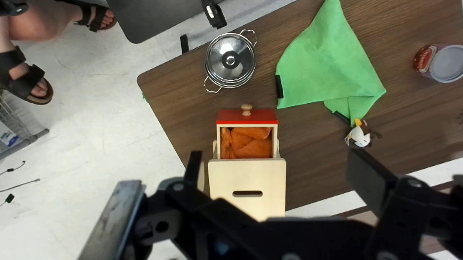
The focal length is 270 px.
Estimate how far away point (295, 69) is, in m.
0.518
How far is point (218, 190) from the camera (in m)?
0.508
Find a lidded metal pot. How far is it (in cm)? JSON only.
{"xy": [230, 61], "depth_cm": 52.4}
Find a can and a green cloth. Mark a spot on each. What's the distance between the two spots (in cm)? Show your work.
Can: at (443, 63), depth: about 46.4 cm
Green cloth: at (326, 68), depth: about 50.3 cm
Gap in the image plane: about 19.0 cm
Depth gap = 50.3 - 46.4 = 3.9 cm
Straight-line distance = sqrt(gap in the image plane^2 + depth gap^2) = sqrt(19.0^2 + 3.9^2) = 19.4 cm
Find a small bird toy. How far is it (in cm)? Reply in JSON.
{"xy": [359, 135], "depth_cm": 52.2}
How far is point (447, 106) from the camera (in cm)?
53.9
